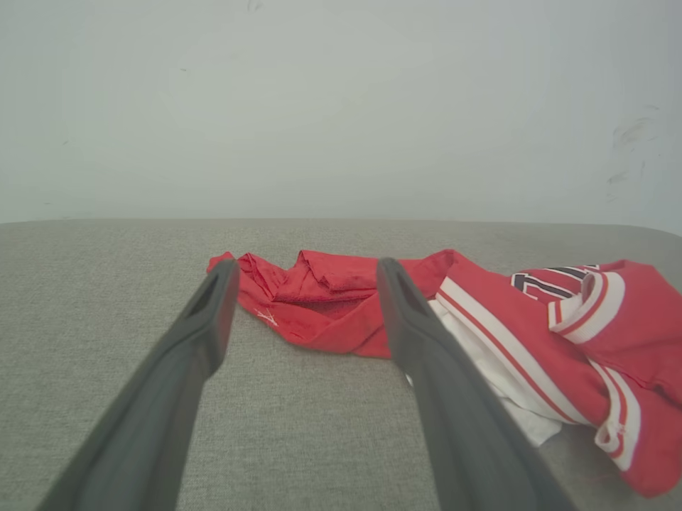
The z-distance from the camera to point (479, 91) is 60.3 centimetres.
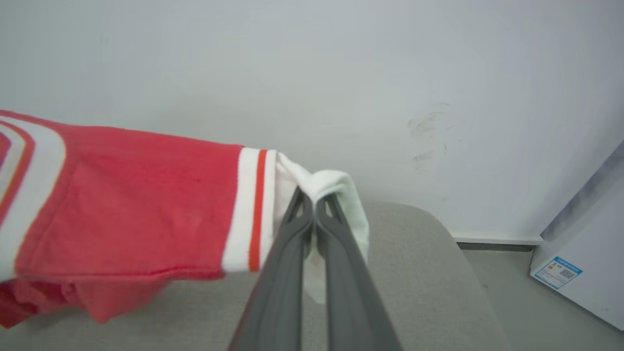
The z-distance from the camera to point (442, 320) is 31.2 centimetres.
